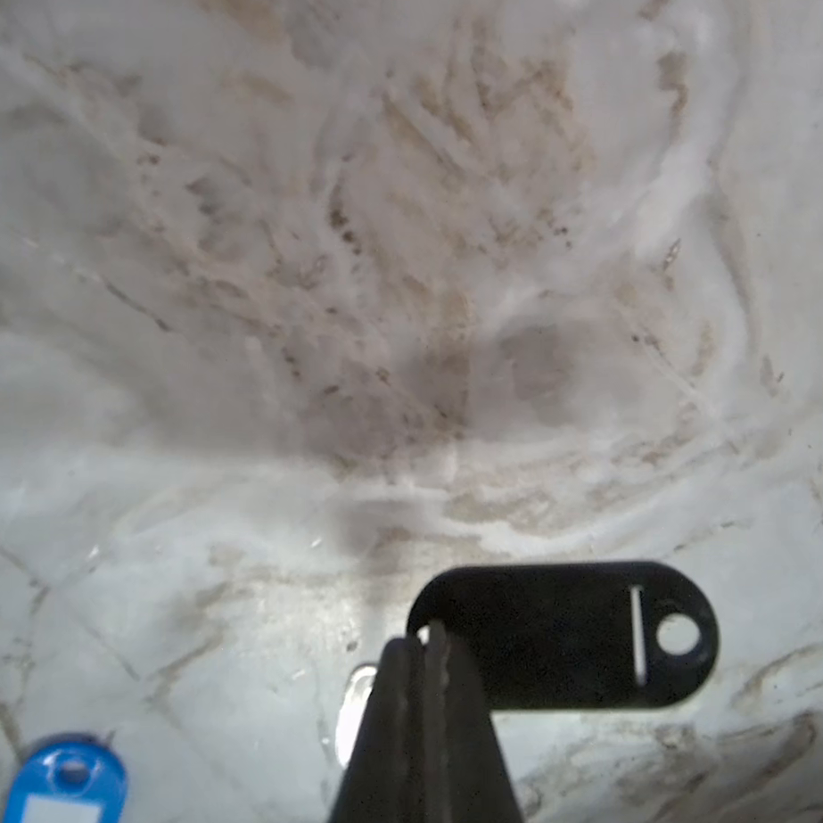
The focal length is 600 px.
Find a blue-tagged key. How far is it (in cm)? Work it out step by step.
Position in the image: (67, 790)
Edge pixels: (10, 790), (126, 790)
Span in the image = 126 - 10 = 116 px
Real span ≈ 2.2 cm
Depth = focal length · real span / span in the image = 600 · 2.2 / 116 = 11.4 cm
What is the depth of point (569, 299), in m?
0.120
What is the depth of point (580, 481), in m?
0.129
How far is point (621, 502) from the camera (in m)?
0.131
